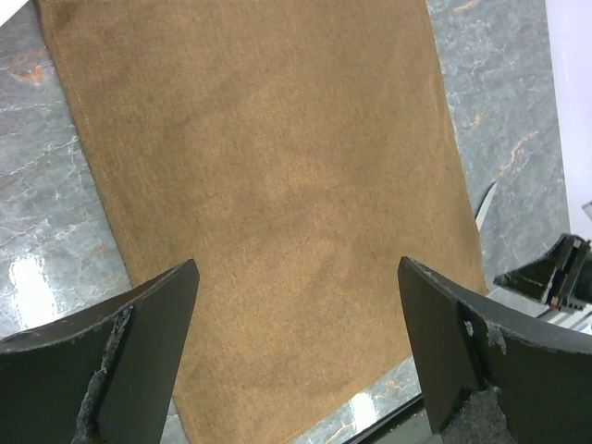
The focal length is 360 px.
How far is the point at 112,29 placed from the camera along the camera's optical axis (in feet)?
1.01

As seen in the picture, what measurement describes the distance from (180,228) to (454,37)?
0.50 meters

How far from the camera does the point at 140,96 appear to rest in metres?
0.32

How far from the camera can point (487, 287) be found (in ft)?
1.92

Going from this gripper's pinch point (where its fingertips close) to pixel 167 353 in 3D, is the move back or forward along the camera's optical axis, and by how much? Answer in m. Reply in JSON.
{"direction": "back", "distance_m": 0.033}

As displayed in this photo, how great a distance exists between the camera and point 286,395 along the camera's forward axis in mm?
393

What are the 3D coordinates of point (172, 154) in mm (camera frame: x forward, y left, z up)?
(335, 119, 64)

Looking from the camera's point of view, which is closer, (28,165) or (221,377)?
(28,165)

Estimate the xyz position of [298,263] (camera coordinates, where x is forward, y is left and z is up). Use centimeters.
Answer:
(40.2, 0.3, -4.4)

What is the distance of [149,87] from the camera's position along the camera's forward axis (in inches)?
12.78

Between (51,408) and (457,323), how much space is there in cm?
9.1

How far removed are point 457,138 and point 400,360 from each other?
0.34 metres

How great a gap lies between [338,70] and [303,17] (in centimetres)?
7.0

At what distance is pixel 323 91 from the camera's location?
16.58 inches

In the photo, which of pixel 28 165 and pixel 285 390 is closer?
pixel 28 165

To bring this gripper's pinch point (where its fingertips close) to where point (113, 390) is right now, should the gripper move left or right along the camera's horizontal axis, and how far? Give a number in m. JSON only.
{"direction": "left", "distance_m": 0.042}

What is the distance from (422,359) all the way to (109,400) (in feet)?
0.31

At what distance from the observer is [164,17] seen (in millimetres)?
331

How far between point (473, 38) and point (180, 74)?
476 mm

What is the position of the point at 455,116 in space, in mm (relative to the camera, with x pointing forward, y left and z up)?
(545, -233, 163)

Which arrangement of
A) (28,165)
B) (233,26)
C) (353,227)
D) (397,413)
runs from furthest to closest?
(397,413) > (353,227) > (233,26) > (28,165)

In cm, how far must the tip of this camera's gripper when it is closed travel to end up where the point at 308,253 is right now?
26.0

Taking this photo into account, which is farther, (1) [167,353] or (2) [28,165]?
(2) [28,165]

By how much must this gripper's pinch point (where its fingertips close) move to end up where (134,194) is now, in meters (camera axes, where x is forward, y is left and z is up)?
(0.168, 0.145, 0.044)

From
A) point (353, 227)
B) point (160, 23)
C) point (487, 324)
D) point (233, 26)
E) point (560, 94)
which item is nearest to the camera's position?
point (487, 324)

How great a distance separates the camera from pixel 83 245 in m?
0.30

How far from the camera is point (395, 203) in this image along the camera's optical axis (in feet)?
1.57
